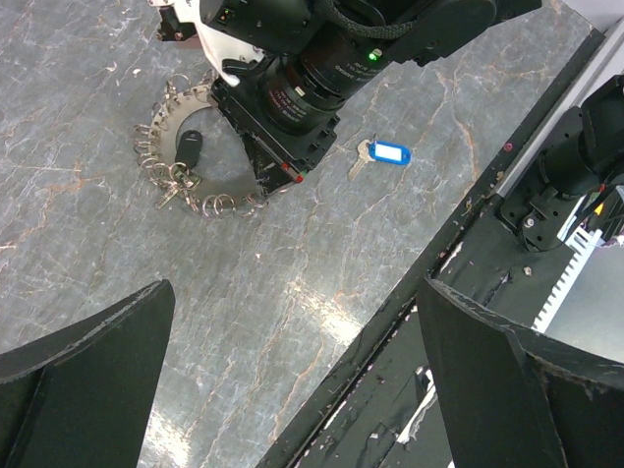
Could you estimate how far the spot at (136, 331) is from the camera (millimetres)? It's 112 mm away.
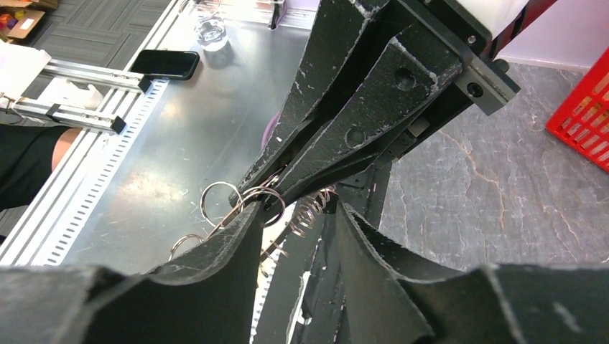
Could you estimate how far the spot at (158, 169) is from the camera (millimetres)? It's 577 mm away.
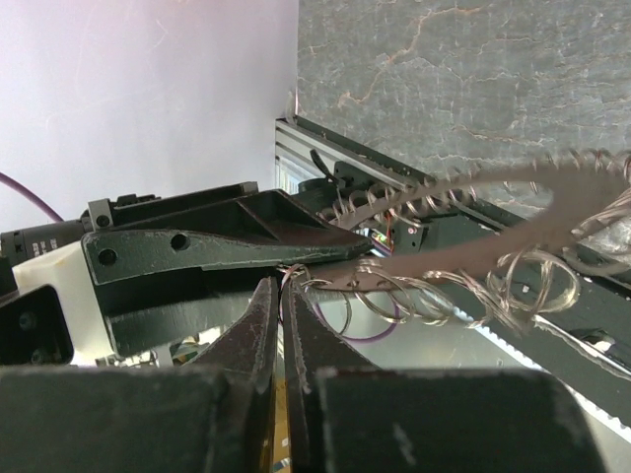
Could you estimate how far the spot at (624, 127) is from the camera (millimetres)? It's 350 mm away.
